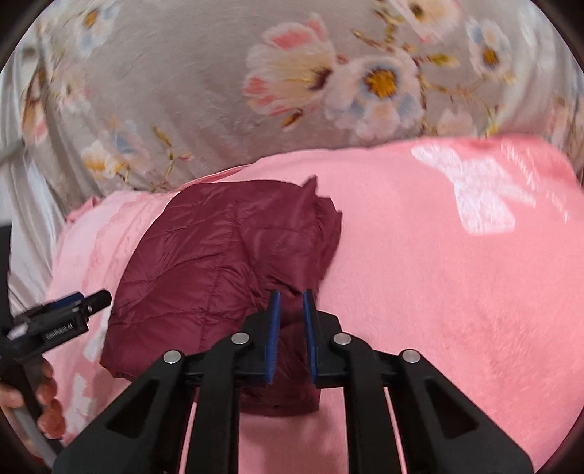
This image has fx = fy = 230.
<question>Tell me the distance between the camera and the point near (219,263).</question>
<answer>186 millimetres</answer>
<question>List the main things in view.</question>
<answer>In view are a crumpled maroon cloth item, a pink covering, a grey flowered backdrop, part of a hand, a black device at the left edge and the dark gripper.</answer>
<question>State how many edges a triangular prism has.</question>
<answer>Nine edges</answer>
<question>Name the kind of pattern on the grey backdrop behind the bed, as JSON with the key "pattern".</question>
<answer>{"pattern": "floral"}</answer>
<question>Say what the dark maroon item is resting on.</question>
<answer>The dark maroon item is resting on a pink cloth surface.</answer>
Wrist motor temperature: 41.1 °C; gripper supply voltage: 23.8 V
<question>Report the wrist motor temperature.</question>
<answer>41.1 °C</answer>
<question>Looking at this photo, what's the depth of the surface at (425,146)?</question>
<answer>400 millimetres</answer>
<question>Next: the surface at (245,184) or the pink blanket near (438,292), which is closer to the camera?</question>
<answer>the pink blanket near (438,292)</answer>
